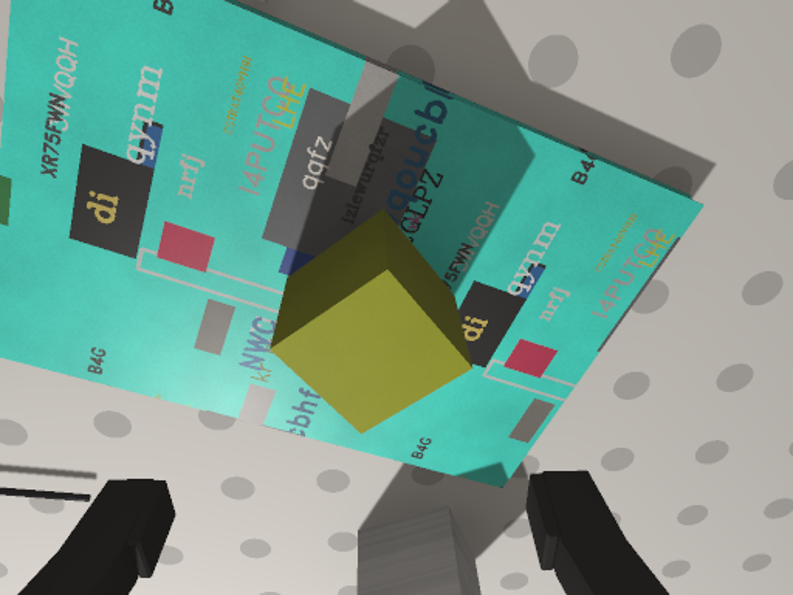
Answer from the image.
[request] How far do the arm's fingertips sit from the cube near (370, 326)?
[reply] Close to 6.5 centimetres.
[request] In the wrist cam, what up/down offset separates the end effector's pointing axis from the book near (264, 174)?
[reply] Looks like 3.1 centimetres up.
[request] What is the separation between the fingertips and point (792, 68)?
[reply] Close to 19.8 centimetres.
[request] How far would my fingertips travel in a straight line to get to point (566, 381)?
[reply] 15.3 centimetres, roughly.
